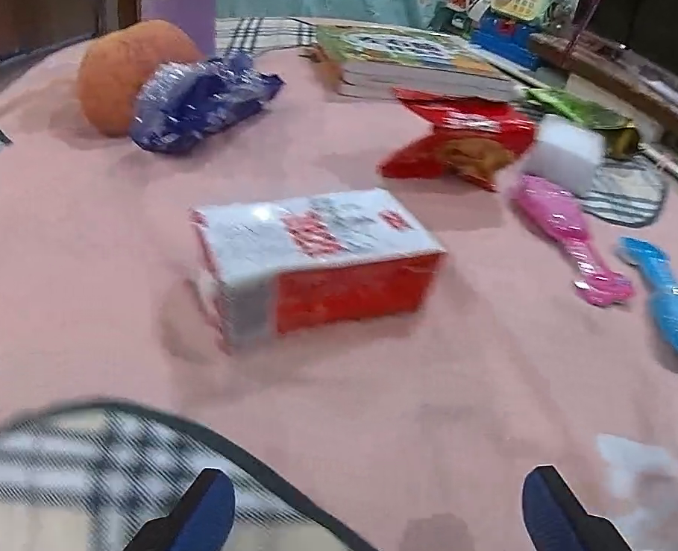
sensor-to-orange ball seen at column 123, row 66 distance - 26 centimetres
the red snack bag seen at column 460, row 142 z distance from camera - 24 centimetres
closer: the spot at pixel column 477, row 405 or the blue wrapper seen at column 202, row 101 - the spot at pixel column 477, row 405
the spot at pixel column 477, row 343 depth (from camera) - 17 centimetres
the spot at pixel column 289, row 303 z-depth - 15 centimetres
the spot at pixel column 16, row 98 z distance from camera - 35 centimetres
less depth (the spot at pixel column 544, row 54 vs the spot at pixel column 368, row 442) - the spot at pixel column 368, row 442
